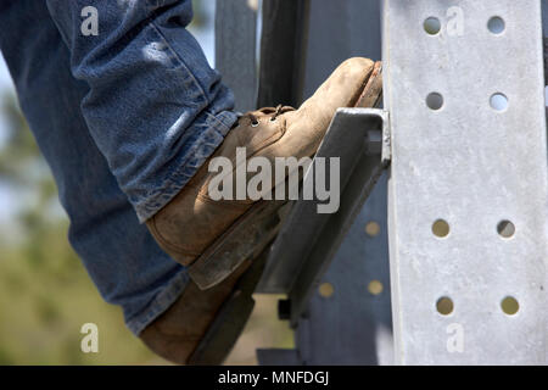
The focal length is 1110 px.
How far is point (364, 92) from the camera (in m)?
1.072
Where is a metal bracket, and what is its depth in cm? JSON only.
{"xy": [320, 228], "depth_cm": 127.3}
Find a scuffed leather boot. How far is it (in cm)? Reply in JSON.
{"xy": [263, 141], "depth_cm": 109.3}
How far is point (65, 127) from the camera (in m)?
1.322
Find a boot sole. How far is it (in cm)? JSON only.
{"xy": [258, 219], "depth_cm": 114.2}
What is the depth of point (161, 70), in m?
1.064
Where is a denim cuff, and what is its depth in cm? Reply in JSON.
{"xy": [186, 163], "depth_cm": 107.5}
